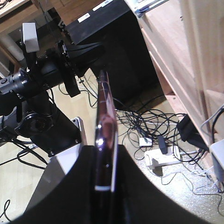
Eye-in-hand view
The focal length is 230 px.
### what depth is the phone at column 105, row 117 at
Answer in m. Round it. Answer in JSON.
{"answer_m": 0.1}

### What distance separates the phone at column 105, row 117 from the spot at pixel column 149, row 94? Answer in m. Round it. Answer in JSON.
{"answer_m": 1.5}

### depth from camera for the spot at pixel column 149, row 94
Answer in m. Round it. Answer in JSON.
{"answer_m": 1.6}

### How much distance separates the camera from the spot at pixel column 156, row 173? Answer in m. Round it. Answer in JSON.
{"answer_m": 1.3}

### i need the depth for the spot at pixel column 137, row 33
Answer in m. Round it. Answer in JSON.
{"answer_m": 1.3}

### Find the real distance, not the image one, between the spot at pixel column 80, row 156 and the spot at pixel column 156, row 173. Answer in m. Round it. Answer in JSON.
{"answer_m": 1.2}

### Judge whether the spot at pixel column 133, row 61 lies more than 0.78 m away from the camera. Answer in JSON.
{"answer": true}

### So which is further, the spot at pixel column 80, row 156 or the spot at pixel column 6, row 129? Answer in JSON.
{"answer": "spot at pixel column 6, row 129"}

